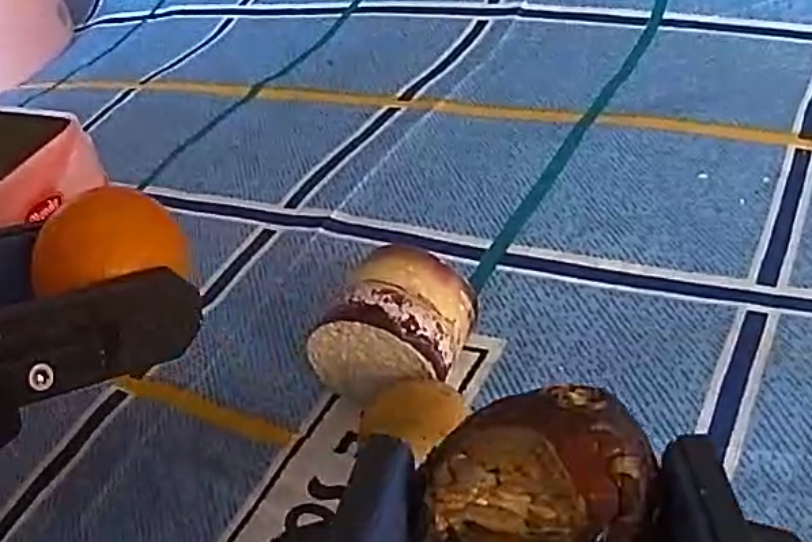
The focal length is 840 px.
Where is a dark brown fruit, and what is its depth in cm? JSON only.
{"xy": [539, 505], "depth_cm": 10.5}
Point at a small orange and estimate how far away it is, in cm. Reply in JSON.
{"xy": [101, 234], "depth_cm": 15.3}
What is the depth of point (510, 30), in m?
0.361
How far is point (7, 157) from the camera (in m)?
0.295
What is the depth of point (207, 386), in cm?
21.1
